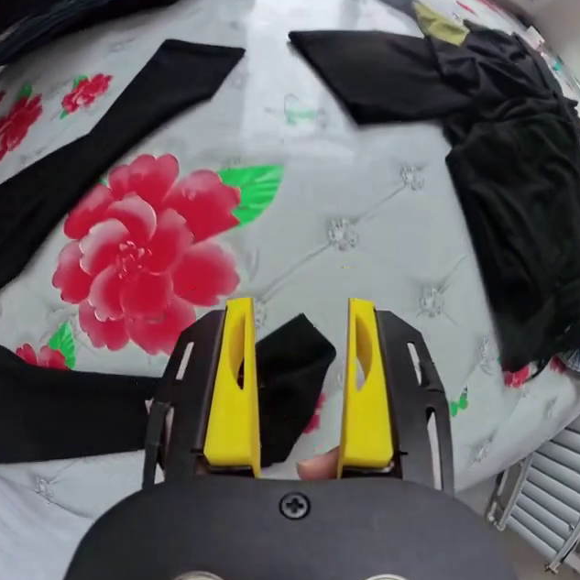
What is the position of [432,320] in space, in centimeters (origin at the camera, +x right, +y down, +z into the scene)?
(17.2, 3.4, 28.2)

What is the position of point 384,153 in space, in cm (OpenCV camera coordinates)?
(12.2, -17.7, 29.6)

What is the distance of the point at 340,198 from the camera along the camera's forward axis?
0.28 m

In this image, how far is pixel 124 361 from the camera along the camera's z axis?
0.757 ft

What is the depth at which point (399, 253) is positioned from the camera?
0.927 ft

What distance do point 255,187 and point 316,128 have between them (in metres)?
0.12

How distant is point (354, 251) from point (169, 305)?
20.2 cm

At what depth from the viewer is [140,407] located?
0.721 feet

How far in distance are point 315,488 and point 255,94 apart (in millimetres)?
384

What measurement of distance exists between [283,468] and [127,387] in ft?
0.62

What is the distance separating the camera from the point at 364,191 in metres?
0.28

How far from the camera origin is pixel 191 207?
0.837ft

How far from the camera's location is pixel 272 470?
0.24m

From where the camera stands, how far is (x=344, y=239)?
10.79 inches

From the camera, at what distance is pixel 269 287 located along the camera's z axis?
0.26 metres

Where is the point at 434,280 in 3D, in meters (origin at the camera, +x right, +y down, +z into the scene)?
(0.177, -0.013, 0.287)

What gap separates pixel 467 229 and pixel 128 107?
19.35 inches

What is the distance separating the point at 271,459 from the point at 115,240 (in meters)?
0.29
